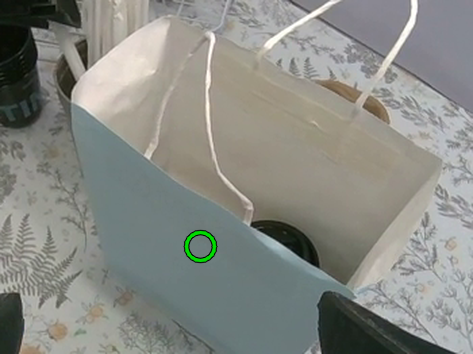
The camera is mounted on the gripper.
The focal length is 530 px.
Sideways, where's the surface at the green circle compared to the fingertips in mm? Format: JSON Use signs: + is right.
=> {"right_mm": 19}
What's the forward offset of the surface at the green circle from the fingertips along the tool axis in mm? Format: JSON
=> {"answer_mm": 147}
